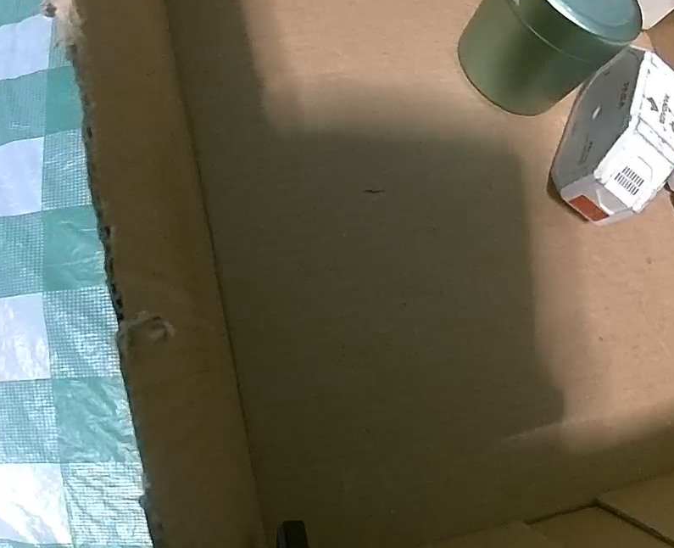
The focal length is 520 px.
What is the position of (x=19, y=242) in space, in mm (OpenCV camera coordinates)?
(-110, -17, 160)

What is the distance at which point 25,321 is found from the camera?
6.15 inches

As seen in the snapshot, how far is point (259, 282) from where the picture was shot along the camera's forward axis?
16.5cm

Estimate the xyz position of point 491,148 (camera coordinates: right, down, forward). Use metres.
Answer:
(0.057, -0.048, 0.184)

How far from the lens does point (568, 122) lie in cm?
18.9

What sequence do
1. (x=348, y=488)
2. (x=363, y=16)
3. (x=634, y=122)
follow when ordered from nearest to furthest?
1. (x=634, y=122)
2. (x=348, y=488)
3. (x=363, y=16)

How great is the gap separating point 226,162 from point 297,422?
89 mm

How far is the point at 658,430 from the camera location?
0.588 feet

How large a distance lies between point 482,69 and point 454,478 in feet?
0.471

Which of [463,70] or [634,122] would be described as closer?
[634,122]

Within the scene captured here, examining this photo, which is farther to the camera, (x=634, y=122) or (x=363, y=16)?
(x=363, y=16)

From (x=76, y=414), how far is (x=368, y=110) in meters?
0.145

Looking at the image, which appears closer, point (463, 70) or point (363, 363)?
point (363, 363)

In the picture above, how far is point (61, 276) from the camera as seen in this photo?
0.526 ft

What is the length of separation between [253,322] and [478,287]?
77mm

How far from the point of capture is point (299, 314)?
16.5 cm

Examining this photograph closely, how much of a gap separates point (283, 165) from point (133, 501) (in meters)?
0.124

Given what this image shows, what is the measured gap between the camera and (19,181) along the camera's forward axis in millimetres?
163

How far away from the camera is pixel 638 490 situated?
166 mm

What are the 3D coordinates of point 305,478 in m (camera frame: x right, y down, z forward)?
(-0.009, 0.065, 0.158)

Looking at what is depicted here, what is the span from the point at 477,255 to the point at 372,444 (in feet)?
0.241

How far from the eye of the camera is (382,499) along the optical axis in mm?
160

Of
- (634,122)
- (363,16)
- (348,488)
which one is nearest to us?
(634,122)
